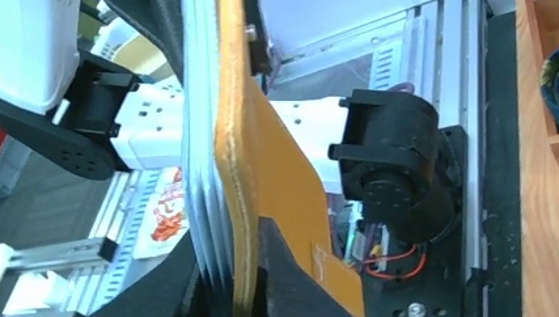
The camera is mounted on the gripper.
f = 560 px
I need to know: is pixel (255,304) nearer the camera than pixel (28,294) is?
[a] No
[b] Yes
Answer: b
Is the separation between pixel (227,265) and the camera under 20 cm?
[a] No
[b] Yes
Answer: b
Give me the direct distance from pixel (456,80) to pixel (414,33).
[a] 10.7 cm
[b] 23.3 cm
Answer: a
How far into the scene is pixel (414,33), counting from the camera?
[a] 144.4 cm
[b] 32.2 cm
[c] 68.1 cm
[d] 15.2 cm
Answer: c
